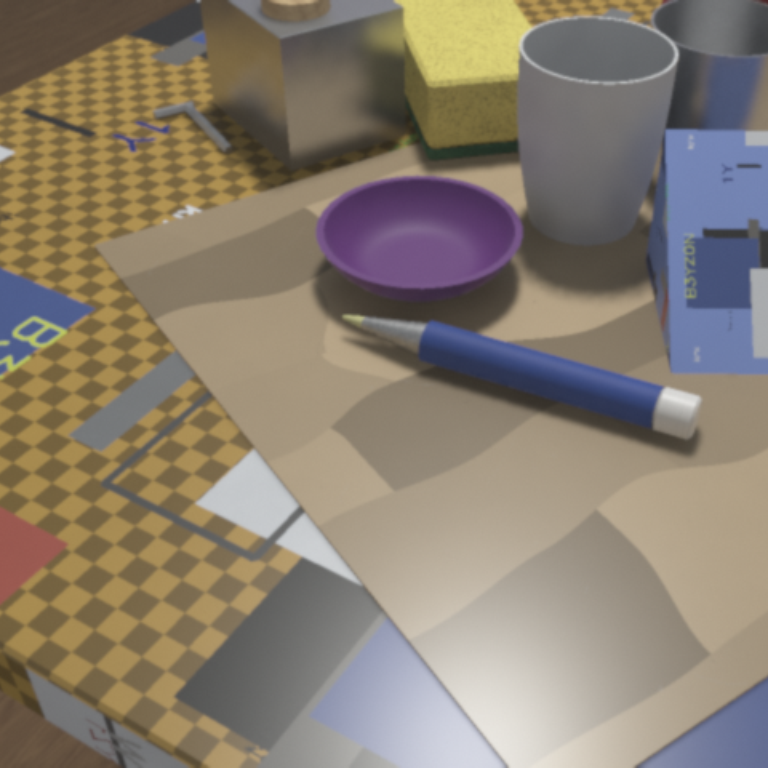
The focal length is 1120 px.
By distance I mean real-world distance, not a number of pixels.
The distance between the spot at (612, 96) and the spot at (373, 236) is 113 mm.
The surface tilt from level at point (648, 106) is 88 degrees.
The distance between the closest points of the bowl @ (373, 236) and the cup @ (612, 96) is 14 mm.
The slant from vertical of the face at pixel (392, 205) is 40 degrees.
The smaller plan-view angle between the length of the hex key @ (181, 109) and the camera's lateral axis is 61 degrees.
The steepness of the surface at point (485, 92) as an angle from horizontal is 90 degrees.
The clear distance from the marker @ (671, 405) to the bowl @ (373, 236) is 10 mm.
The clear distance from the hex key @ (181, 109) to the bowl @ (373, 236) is 92 mm.
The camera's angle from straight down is 50 degrees.
